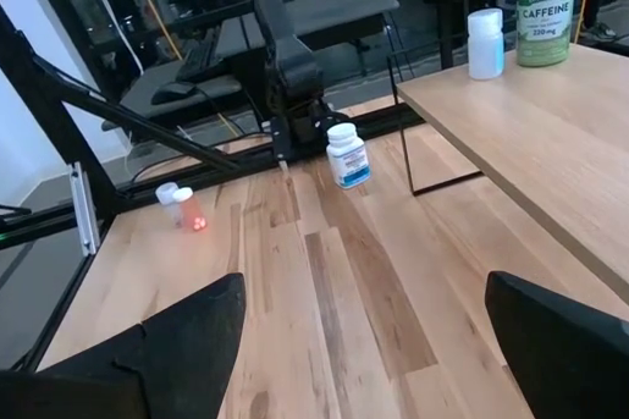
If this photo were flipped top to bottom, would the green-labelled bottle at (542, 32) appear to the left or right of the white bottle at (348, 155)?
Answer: Right
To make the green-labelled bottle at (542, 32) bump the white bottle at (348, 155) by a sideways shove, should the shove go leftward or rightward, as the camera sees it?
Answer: Leftward
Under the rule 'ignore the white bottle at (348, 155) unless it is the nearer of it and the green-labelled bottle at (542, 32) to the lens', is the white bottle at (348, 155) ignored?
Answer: Yes
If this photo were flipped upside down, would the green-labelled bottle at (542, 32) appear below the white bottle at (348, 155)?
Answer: Yes
